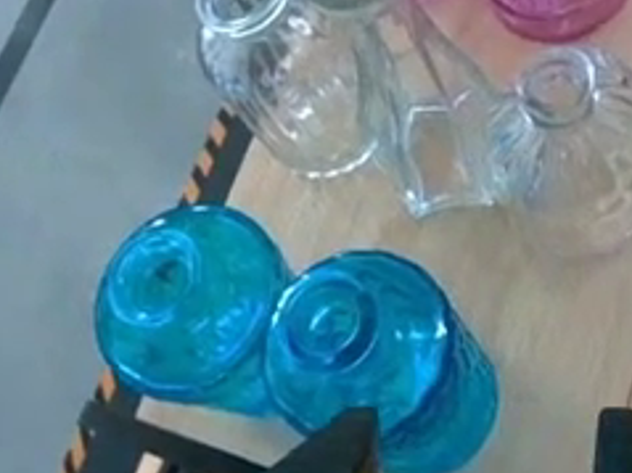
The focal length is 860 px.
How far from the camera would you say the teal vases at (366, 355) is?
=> approx. 0.244 m
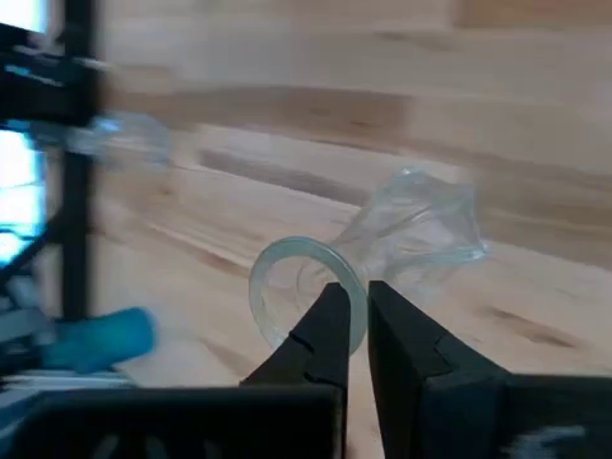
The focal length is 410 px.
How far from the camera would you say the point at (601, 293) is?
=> approx. 0.237 m
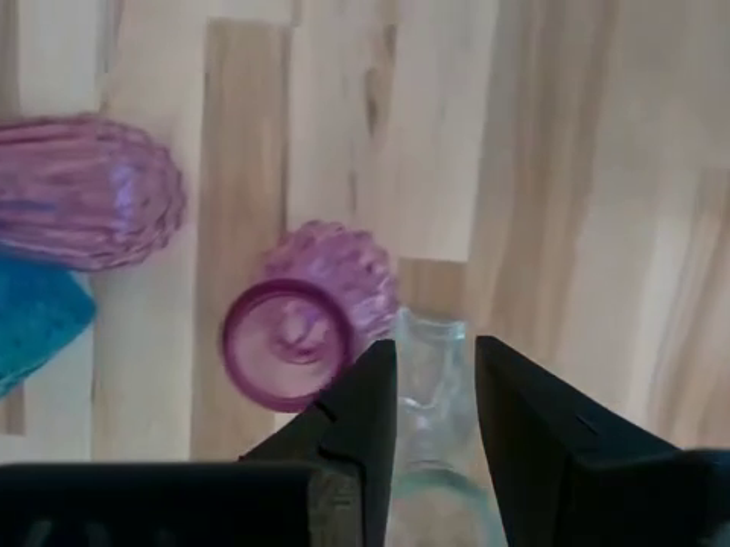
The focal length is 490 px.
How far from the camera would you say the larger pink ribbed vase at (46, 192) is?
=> approx. 0.186 m
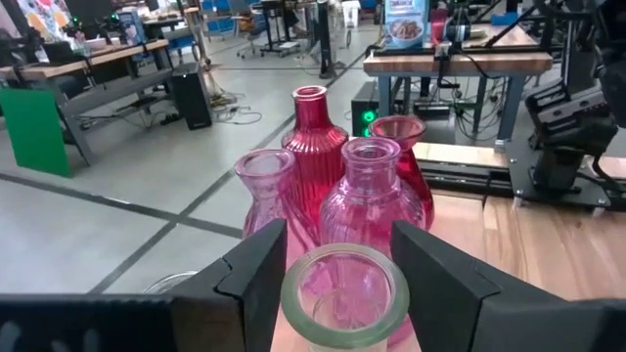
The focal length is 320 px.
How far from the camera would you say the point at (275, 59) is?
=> approx. 5.741 m
